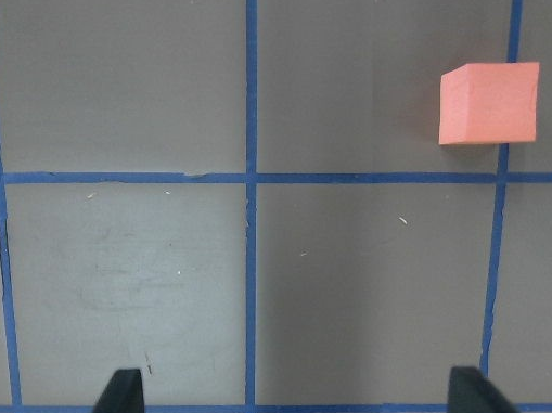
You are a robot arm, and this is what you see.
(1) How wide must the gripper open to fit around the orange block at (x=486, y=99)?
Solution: Roughly 7.9 cm.
